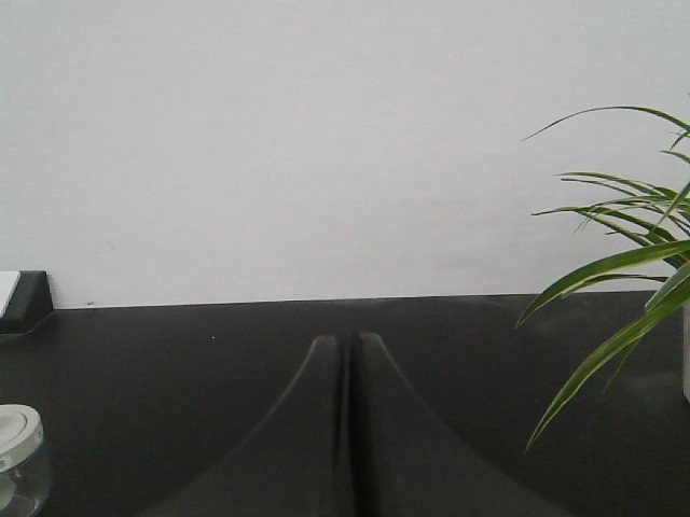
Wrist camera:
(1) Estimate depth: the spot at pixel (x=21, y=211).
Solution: 0.823 metres
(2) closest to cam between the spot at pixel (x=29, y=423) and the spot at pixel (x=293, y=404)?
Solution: The spot at pixel (x=293, y=404)
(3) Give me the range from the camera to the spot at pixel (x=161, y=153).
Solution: 0.814 metres
